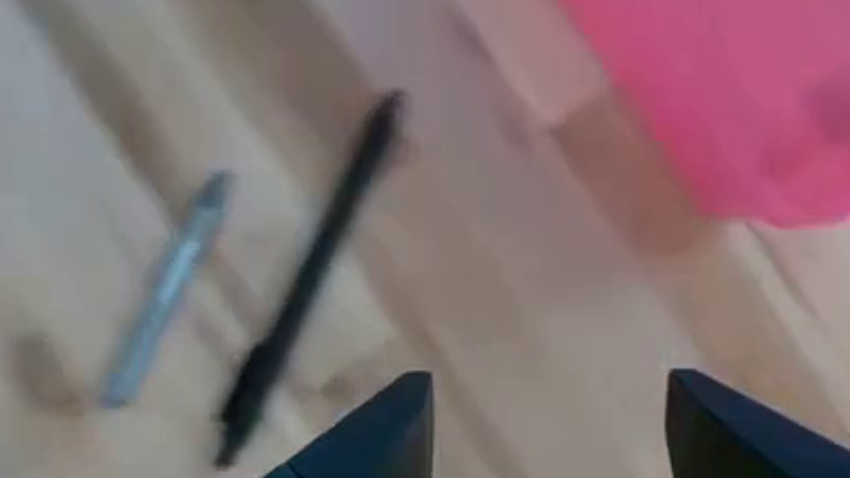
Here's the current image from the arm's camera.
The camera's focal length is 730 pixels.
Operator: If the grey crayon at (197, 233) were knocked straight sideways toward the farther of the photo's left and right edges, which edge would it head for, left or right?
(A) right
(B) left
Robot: A
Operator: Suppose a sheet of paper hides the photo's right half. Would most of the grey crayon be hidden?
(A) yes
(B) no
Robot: B
